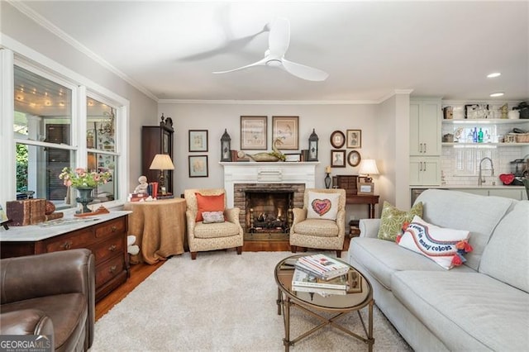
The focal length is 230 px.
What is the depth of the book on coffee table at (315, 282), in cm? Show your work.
Endpoints: (292, 277), (347, 283)
Actual span ≈ 36.1 cm
Apparent span = √((347 - 292)² + (283 - 277)²) = 55 px
Depth = focal length × actual span / apparent span = 230 × 36.1 / 55 = 151.0 cm
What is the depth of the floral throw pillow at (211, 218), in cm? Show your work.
Endpoints: (202, 217), (224, 216)
Actual span ≈ 31.4 cm
Apparent span = √((224 - 202)² + (217 - 216)²) = 22 px
Depth = focal length × actual span / apparent span = 230 × 31.4 / 22 = 328.3 cm
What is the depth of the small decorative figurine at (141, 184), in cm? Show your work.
Endpoints: (141, 175), (141, 194)
Actual span ≈ 26.4 cm
Apparent span = 194 - 175 = 19 px
Depth = focal length × actual span / apparent span = 230 × 26.4 / 19 = 319.6 cm
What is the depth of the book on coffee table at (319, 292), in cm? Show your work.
Endpoints: (291, 290), (346, 294)
Actual span ≈ 34.5 cm
Apparent span = √((346 - 291)² + (294 - 290)²) = 55 px
Depth = focal length × actual span / apparent span = 230 × 34.5 / 55 = 144.3 cm
